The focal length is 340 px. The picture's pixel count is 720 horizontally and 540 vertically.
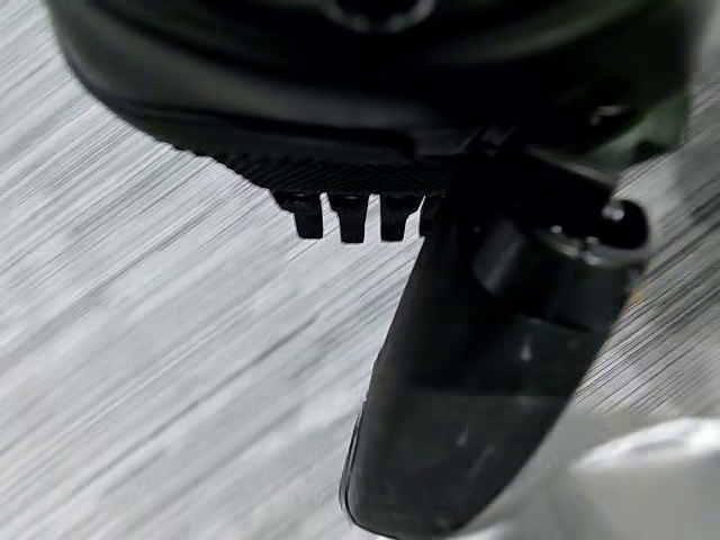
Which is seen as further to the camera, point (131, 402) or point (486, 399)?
point (131, 402)

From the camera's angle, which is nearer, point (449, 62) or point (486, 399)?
point (449, 62)

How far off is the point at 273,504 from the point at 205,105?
71.2 cm

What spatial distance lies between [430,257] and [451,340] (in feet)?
0.05

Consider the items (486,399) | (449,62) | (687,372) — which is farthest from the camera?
(687,372)

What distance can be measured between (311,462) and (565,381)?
642mm

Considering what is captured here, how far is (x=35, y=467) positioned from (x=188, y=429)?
0.30 metres

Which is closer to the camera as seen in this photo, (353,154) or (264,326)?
(353,154)

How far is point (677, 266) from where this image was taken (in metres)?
0.63

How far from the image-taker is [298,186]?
8.1 centimetres

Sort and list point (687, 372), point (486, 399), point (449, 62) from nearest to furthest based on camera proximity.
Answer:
point (449, 62) → point (486, 399) → point (687, 372)

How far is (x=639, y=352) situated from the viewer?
61.9 cm

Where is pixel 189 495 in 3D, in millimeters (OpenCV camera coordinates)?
(-338, 377, 613)

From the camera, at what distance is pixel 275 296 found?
63.1cm

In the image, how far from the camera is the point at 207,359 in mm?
630

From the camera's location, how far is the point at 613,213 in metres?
0.14

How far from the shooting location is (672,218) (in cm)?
62.7

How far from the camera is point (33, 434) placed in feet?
2.06

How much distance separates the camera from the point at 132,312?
64.1 cm

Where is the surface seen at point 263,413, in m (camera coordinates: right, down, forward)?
(-0.208, 0.233, 0.621)

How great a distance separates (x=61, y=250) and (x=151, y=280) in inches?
7.53

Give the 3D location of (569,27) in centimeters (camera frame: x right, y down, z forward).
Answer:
(2.5, -3.3, 4.5)

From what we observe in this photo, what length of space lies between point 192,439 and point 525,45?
2.442 feet
